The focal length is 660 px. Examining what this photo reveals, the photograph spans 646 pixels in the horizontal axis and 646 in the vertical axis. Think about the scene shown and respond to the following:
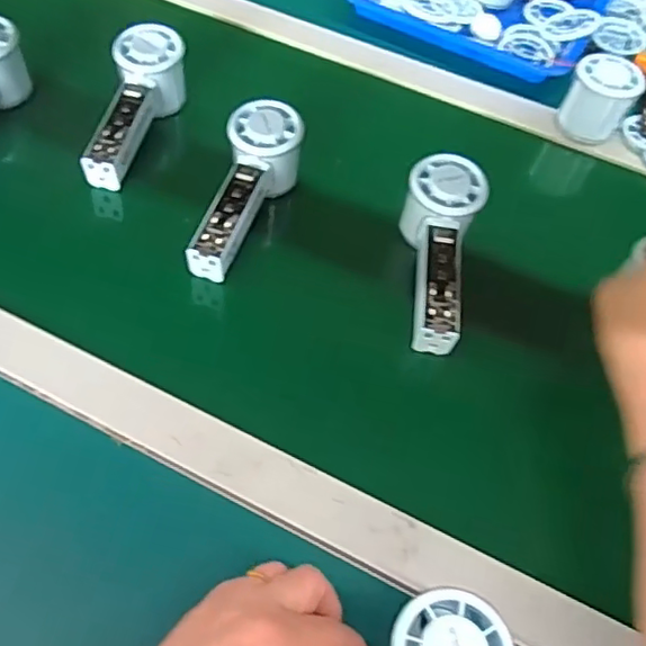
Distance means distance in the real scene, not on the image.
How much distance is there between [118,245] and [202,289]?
0.469ft

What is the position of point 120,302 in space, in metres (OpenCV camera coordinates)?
(-0.192, -0.019, 0.611)

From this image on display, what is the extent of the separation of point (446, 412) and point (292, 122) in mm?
278

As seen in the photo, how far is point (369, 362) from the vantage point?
0.612 metres

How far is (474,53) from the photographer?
70.0 cm

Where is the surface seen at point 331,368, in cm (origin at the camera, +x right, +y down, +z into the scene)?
(0.7, 4.3, 61.2)

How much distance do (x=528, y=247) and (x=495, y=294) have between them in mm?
88

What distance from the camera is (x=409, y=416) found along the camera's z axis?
58.5 centimetres

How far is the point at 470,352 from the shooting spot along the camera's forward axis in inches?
24.48

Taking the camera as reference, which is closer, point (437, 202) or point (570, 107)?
point (437, 202)

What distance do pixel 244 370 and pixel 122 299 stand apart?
5.32 inches

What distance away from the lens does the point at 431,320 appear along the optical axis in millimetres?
468

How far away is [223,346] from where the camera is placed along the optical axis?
601 mm

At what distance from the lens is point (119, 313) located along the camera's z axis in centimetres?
61.1

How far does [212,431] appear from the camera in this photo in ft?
1.373

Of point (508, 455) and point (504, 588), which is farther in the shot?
point (508, 455)

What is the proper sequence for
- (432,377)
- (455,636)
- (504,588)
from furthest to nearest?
(432,377) → (504,588) → (455,636)

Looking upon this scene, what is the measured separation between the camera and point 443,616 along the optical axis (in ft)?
1.068

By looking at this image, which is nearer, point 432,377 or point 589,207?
point 432,377

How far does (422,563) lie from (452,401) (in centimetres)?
21.6

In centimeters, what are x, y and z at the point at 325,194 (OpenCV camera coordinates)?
(0.2, -14.9, 76.3)

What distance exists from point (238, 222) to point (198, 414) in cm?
15.5

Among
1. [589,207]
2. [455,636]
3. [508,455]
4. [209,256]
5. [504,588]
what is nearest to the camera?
[455,636]
